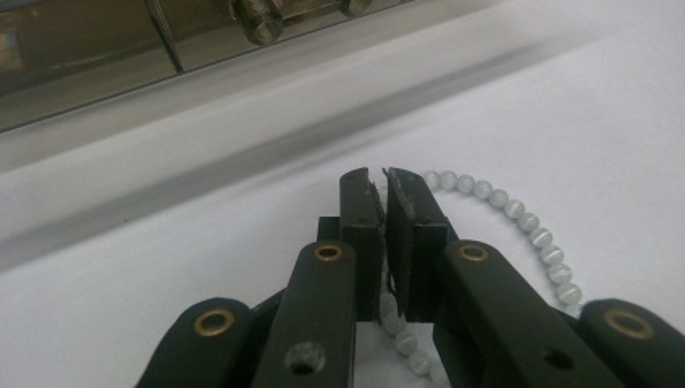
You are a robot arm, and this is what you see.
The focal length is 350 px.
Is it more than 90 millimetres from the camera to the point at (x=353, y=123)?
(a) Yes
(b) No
a

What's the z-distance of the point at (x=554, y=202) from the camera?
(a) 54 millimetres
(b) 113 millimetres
b

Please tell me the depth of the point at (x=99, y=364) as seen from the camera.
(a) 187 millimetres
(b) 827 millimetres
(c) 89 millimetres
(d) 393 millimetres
c

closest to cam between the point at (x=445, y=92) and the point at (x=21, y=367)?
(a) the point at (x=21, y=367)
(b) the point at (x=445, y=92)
a

